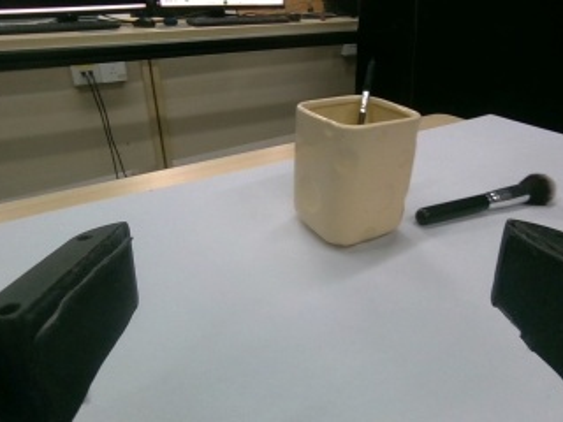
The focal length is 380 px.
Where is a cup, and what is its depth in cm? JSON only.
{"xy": [352, 155], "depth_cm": 27.9}
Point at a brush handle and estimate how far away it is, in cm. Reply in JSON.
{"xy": [463, 206], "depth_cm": 36.5}
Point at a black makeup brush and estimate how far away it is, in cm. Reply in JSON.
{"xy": [533, 190], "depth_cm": 38.4}
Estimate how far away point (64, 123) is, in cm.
128.3
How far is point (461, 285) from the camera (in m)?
0.288
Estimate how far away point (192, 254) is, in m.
0.321
